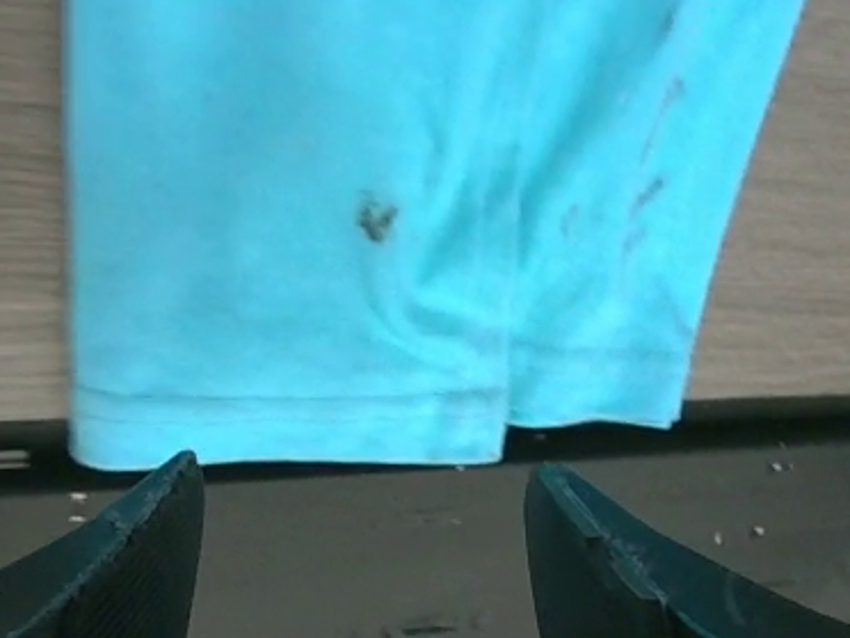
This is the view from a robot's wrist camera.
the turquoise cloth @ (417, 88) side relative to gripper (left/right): right
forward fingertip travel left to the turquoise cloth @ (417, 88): 10.6 cm
